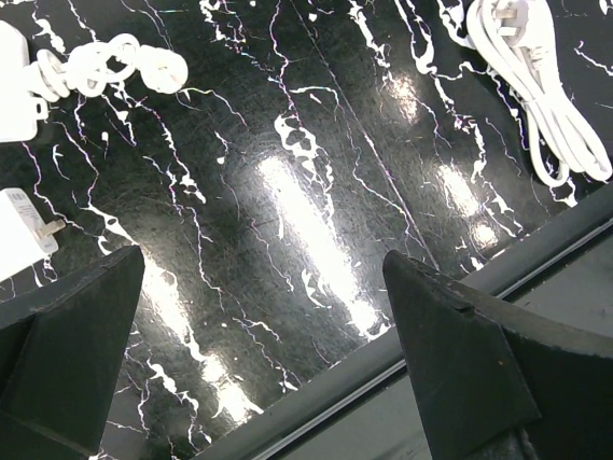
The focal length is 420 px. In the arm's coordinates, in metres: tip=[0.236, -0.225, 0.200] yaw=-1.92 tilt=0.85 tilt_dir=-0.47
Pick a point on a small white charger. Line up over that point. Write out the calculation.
Small white charger: at (1, 236)
Spot straight below the gripper: (234, 222)
Gap right in the image ≈ -0.161 m
Gap up in the image ≈ -0.008 m
Image right, in the arm's axes = (cos(yaw), sin(yaw)) = (cos(-1.92), sin(-1.92)) = (-0.342, -0.940)
Image up, in the arm's axes = (-sin(yaw), cos(yaw)) = (0.940, -0.342)
Move = gap right × image right + gap up × image up = -0.161 × (-0.342, -0.940) + (-0.008) × (0.940, -0.342) = (0.048, 0.154) m
Goal = tip + move = (0.236, -0.225) + (0.048, 0.154) = (0.284, -0.071) m
Distance to move = √(0.048² + 0.154²) = 0.161 m
Lined up before moving (within 0.02 m)? 0.161 ≥ 0.02, so no
